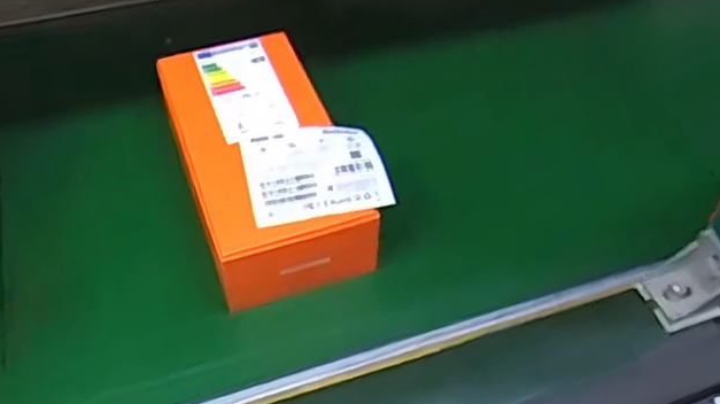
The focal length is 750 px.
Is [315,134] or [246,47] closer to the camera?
[315,134]

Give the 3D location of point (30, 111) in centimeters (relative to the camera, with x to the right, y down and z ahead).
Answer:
(-37.8, -10.3, 86.1)

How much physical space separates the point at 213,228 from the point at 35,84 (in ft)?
1.752

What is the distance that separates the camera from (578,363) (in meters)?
0.446

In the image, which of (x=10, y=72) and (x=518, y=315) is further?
(x=10, y=72)

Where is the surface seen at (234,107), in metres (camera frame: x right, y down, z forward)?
(-0.085, -0.064, 0.508)

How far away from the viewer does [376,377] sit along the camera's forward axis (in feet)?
1.448

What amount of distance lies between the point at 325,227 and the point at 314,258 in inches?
0.99

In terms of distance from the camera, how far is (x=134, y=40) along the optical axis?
976 mm

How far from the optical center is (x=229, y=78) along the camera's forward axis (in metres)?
0.527

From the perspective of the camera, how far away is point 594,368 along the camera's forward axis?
0.441 metres

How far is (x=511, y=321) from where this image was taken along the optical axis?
46.5 cm

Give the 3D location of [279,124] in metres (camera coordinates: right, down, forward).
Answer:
(-0.053, -0.051, 0.498)

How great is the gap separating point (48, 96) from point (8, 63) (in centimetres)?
5.7

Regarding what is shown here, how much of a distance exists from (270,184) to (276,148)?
0.092ft

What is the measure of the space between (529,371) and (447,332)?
0.175ft

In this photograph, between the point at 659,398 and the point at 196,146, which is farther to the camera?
the point at 196,146

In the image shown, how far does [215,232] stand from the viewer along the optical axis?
441 millimetres

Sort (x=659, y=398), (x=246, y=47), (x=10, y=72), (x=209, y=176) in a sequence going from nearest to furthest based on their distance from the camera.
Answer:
(x=659, y=398)
(x=209, y=176)
(x=246, y=47)
(x=10, y=72)

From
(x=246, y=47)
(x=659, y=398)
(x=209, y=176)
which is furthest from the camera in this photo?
(x=246, y=47)

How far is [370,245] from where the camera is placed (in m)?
0.472

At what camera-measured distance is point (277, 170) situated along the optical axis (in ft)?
1.531
